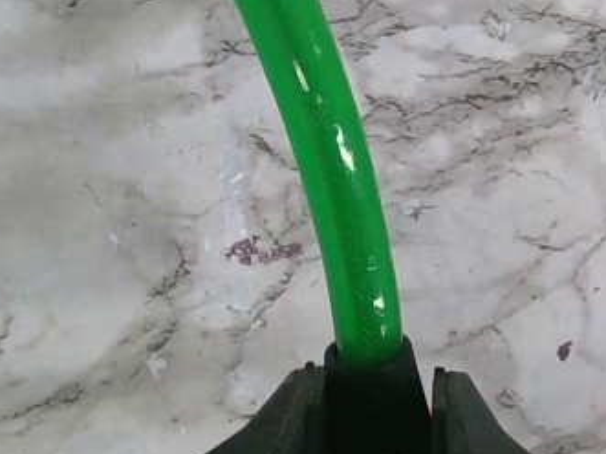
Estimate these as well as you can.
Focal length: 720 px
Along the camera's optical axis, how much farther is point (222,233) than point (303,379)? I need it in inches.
I'd say 3.8 inches.
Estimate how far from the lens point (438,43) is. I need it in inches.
That's 9.5 inches.
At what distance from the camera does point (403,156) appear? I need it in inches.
It's 9.8 inches away.
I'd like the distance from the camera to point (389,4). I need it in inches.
9.2 inches or so.
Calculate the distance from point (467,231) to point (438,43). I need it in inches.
2.7 inches or so.
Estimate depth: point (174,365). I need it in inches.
Maybe 9.5 inches.
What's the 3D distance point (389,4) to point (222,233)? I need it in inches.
approx 3.5 inches
